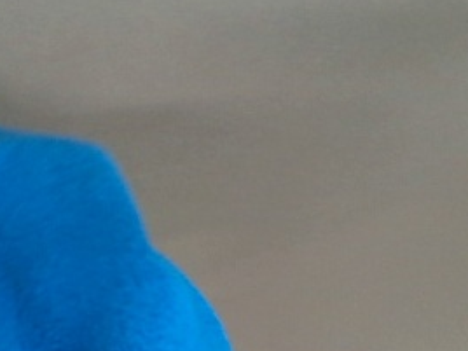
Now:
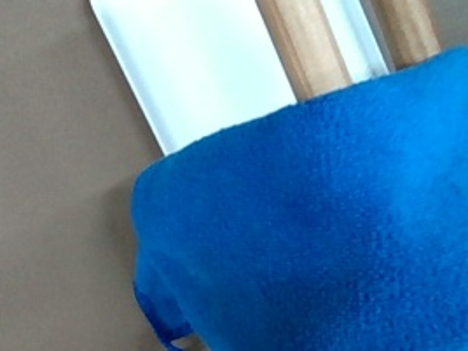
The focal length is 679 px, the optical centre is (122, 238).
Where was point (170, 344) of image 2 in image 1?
out of view
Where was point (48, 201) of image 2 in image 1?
out of view
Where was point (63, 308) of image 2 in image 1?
out of view
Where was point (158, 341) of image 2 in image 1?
out of view
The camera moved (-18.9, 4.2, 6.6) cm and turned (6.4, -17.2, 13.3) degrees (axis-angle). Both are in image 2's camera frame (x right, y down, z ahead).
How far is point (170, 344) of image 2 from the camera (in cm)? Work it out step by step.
In image 1: out of view, so can't triangulate
Depth ≈ 31.5 cm
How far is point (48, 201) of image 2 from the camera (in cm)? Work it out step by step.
In image 1: out of view, so can't triangulate
Depth ≈ 30.6 cm
